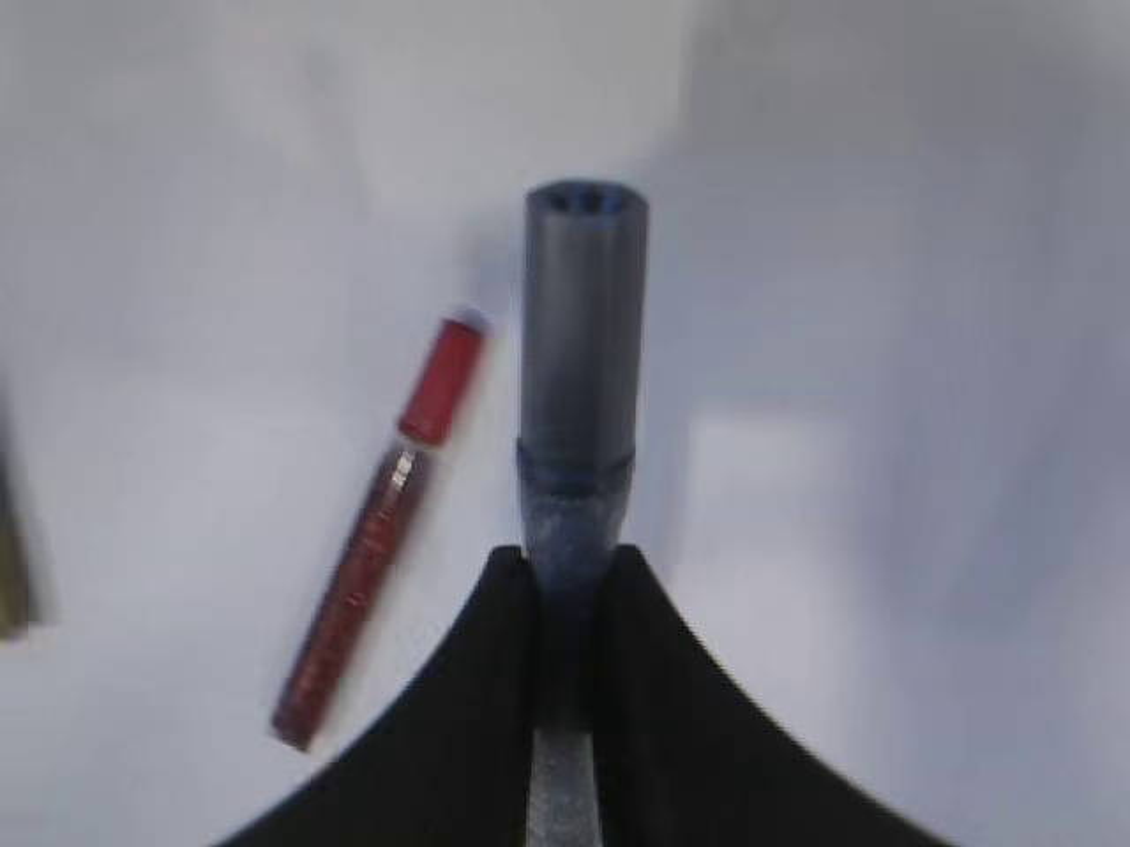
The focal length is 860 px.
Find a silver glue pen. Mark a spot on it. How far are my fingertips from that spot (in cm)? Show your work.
Where the fingertips would meet: pixel (560, 571), depth ≈ 12.1 cm
Silver glue pen: pixel (581, 380), depth ≈ 8.9 cm
Ahead = object depth - fingertip depth = 8.9 - 12.1 = -3.2 cm
Right of the fingertips ≈ 0.2 cm
Down from the fingertips ≈ -2.6 cm
Straight-line distance = sqrt(ahead^2 + right^2 + down^2) = sqrt((-3.2)^2 + 0.2^2 + (-2.6)^2) = 4.1 cm
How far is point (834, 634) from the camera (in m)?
0.222
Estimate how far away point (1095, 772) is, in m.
0.210
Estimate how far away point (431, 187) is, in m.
0.239
